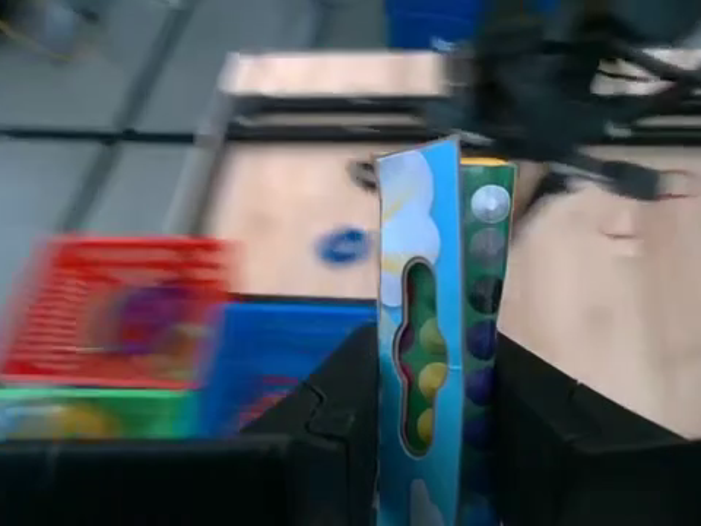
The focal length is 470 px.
Between the surface at <212, 192> and the surface at <506, 428>, the one lying at greater depth is the surface at <212, 192>.
Between the surface at <695, 22> and the surface at <586, 301>, the one lying at greater depth is the surface at <586, 301>.
The surface at <194, 417> has a depth from the camera of 0.30 meters.
The 3D distance between the surface at <212, 192> and the surface at <368, 313> comes to 0.40 meters.
The camera is separated from the surface at <368, 313> by 0.32 meters.
Measured point to point, the surface at <506, 428> and the surface at <586, 301> are 0.48 meters apart.
